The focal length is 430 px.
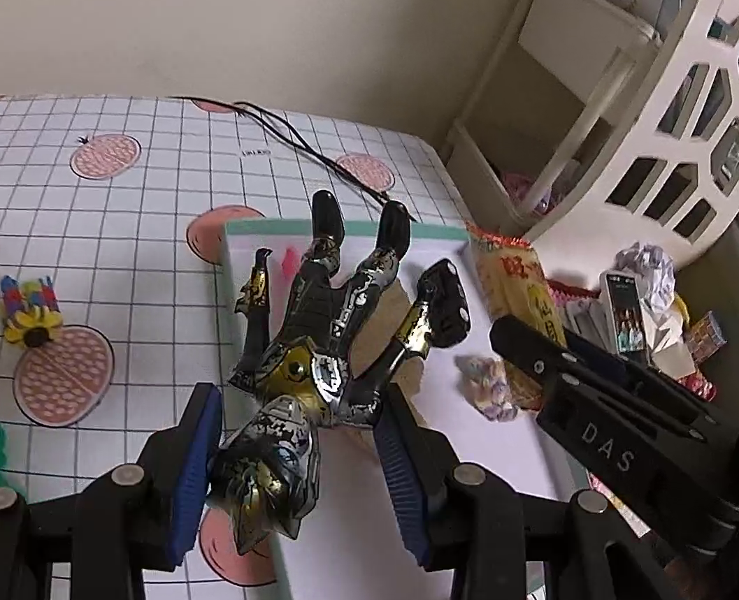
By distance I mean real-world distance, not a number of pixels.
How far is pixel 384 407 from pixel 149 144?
361 millimetres

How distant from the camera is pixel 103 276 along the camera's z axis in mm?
252

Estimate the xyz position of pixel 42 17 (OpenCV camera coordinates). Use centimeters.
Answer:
(-35.9, -33.3, 30.3)

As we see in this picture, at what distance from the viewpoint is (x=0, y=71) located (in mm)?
326

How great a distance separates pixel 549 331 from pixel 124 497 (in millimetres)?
189

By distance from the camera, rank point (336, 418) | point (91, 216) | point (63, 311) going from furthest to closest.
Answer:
point (91, 216)
point (63, 311)
point (336, 418)

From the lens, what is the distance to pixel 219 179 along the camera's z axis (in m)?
0.350

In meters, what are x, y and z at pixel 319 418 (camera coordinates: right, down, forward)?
(-0.012, 0.029, 0.103)

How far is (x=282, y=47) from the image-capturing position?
454 millimetres

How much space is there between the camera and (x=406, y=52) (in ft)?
1.640

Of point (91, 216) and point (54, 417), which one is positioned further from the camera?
point (91, 216)

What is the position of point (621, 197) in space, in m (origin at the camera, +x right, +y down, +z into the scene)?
(0.299, -0.113, 0.430)

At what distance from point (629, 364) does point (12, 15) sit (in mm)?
652

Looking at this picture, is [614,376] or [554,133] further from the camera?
[554,133]

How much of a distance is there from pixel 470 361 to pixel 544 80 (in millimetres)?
482

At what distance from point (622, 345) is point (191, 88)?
578 millimetres

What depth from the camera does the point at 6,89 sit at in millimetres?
349

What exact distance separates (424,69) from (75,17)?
456 mm

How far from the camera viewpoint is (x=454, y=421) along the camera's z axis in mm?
297

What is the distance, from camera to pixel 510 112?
59.7cm

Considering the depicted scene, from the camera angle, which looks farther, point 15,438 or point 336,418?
point 15,438

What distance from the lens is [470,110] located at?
0.579 metres

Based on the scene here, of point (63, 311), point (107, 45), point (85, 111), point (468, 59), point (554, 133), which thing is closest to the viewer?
point (63, 311)
